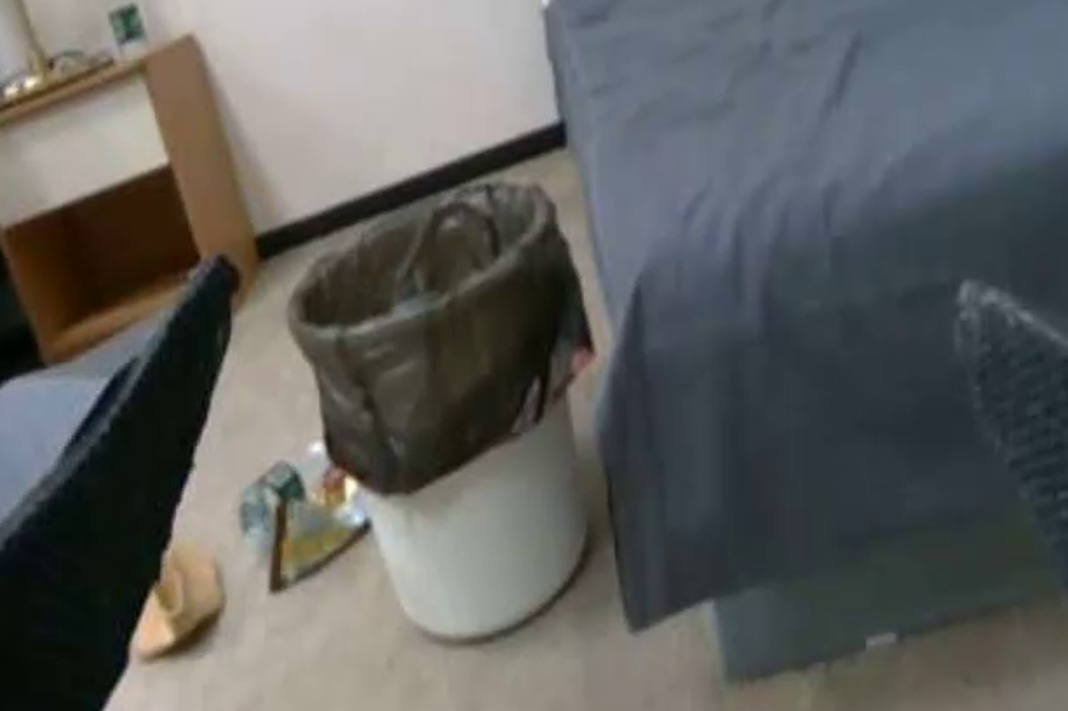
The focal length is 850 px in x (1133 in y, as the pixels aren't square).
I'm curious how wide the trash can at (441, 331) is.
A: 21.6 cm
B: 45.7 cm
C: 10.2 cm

A

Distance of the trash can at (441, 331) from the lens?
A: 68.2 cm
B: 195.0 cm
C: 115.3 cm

A

